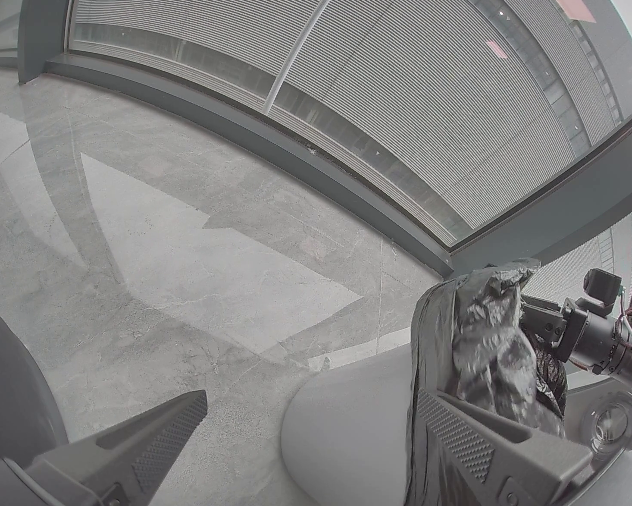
(1) Estimate the true distance between the spot at (251,277) and the spot at (181,328).
Solution: 121 mm.
(2) Give me the depth of the spot at (251,277).
Solution: 314 mm.
(3) Compute the norm of the vector from the spot at (391,342) to the spot at (159,124).
Solution: 628 mm.
